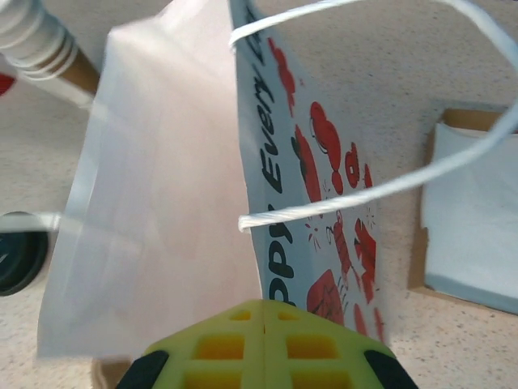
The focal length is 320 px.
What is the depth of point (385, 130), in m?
0.425
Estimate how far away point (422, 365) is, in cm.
33.2
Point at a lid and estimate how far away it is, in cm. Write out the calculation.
Location: (22, 249)
Edge pixels: (24, 232), (24, 287)
Size in pixels = 287 - 232 = 55 px
Physical size: about 5.6 cm
Depth = focal length * physical size / size in pixels = 320 * 5.6 / 55 = 32.6 cm
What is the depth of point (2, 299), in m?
0.435
